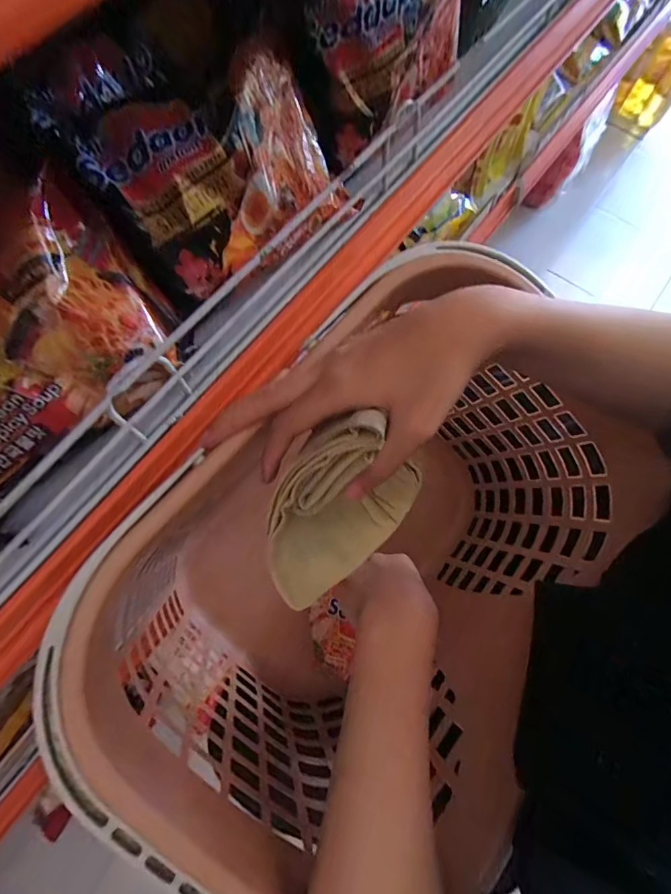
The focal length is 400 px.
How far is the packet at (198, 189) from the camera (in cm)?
21.4
